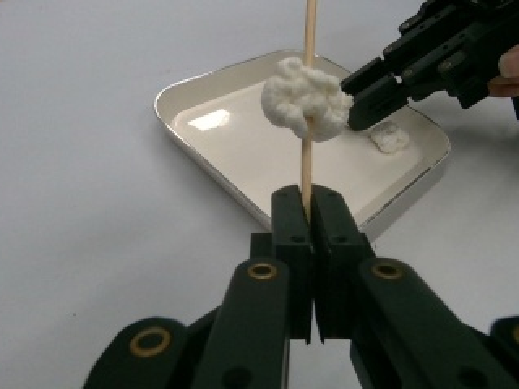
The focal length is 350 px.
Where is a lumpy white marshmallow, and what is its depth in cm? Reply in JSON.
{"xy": [388, 135], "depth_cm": 23.2}
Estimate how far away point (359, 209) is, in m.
0.195
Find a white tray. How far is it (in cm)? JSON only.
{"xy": [247, 151], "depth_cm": 21.6}
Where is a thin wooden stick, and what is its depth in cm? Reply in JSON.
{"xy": [307, 190], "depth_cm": 10.1}
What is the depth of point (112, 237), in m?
0.164
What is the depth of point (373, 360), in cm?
6.7
